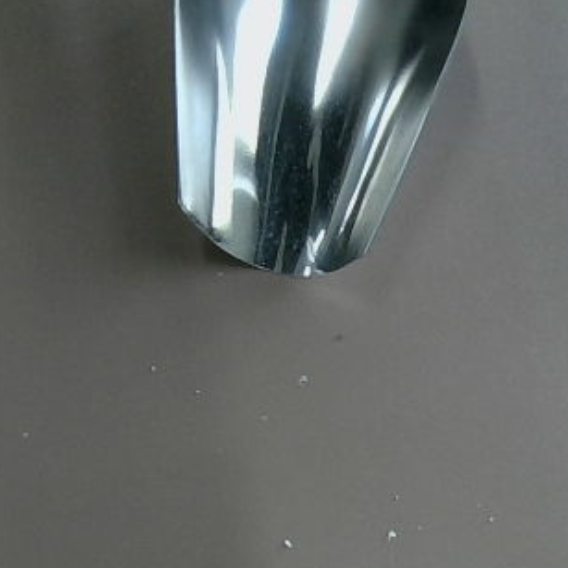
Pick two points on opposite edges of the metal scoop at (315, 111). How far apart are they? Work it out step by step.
Real size ≈ 8.7 cm
Opposite edges: (174, 111), (428, 111)
Size in pixels = 428 - 174 = 254 px
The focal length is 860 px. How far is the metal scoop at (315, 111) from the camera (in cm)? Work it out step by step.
Depth = focal length × real size / size in pixels = 860 × 8.7 / 254 = 29.5 cm
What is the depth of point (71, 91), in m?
0.318
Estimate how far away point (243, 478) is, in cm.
32.3
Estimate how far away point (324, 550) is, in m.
0.324
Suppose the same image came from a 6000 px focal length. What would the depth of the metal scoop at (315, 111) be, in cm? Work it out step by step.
Depth = focal length × real size / size in pixels = 6000 × 8.7 / 254 = 205.5 cm
